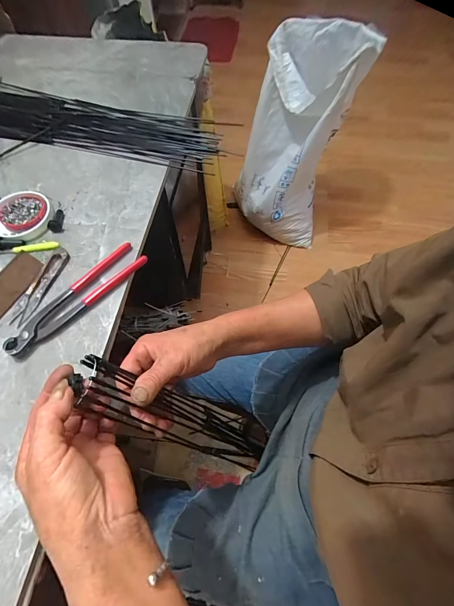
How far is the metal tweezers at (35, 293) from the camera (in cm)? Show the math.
Opposite edges: (66, 251), (16, 328)
Real size across the line of sight ≈ 12.2 cm
Size in the image = √((66 − 16)² + (328 − 251)²) = 92 px
Focal length ≈ 310 px
Depth = focal length × real size ÷ size in the image = 310 × 12.2 ÷ 92 = 41.1 cm
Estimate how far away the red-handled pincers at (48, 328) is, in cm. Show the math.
Opposite edges: (3, 350), (132, 247)
Real size across the line of sight ≈ 21.1 cm
Size in the image = √((132 − 3)² + (350 − 247)²) = 165 px
Depth = focal length × real size ÷ size in the image = 310 × 21.1 ÷ 165 = 39.6 cm
